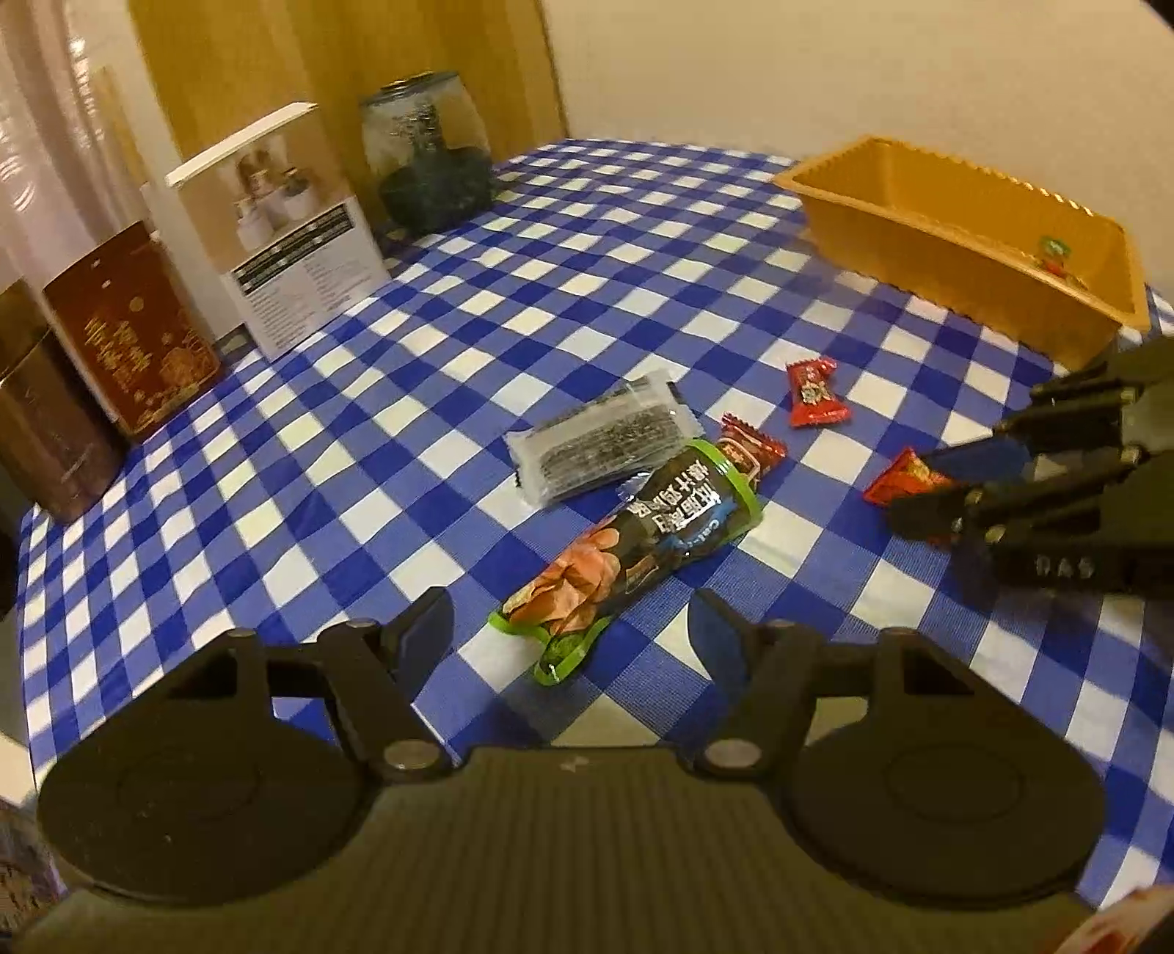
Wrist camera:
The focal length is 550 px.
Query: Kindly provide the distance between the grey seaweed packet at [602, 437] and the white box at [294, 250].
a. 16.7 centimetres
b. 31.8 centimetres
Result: b
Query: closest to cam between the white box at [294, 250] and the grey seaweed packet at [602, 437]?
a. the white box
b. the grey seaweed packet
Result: b
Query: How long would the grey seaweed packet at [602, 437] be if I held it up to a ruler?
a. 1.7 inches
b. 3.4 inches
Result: b
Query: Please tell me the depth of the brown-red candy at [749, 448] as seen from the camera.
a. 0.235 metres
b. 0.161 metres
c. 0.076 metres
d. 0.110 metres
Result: a
